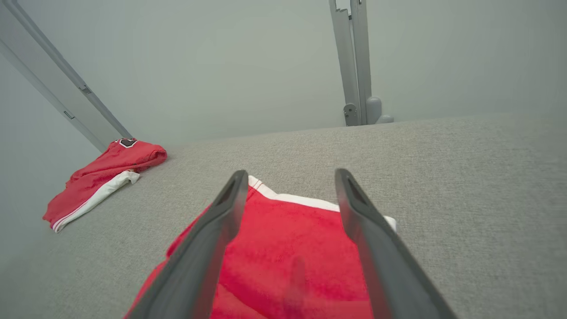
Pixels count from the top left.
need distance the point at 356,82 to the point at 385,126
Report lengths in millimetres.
The distance is about 309 mm.

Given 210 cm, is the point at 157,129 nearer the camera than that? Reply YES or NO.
YES

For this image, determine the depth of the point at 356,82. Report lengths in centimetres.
I'd estimate 58.2 cm.

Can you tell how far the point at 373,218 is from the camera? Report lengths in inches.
Approximately 3.1 in.

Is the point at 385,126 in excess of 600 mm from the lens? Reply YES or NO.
NO

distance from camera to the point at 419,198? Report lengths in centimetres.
I'd estimate 20.2 cm.

